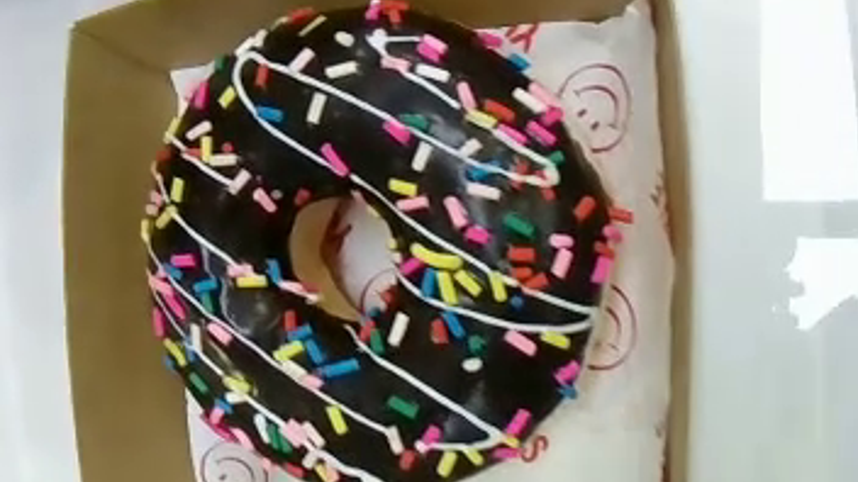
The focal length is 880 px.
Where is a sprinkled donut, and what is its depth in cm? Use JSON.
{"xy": [398, 108], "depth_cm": 14.4}
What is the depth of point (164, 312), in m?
0.16
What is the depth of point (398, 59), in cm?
14.4
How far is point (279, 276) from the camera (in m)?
0.16
